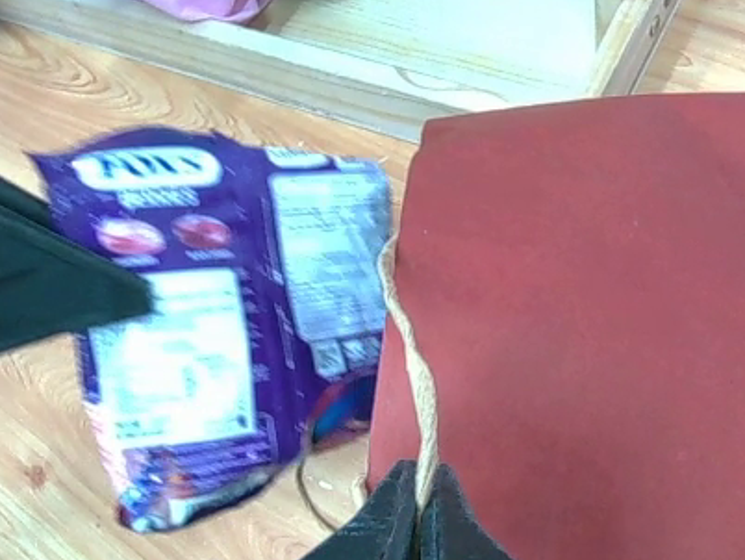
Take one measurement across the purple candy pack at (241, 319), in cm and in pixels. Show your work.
True size: about 12.2 cm
Endpoints: (203, 136), (274, 472)
Apparent size = sqrt((274 - 203)^2 + (472 - 136)^2) = 343 px
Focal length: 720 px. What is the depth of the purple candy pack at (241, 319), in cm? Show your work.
Distance from the camera = focal length * true size / apparent size = 720 * 12.2 / 343 = 25.6 cm
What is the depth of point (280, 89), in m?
0.496
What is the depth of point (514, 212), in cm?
24.0
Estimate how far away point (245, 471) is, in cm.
26.1
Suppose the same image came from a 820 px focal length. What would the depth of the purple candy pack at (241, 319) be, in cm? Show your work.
Distance from the camera = focal length * true size / apparent size = 820 * 12.2 / 343 = 29.2 cm
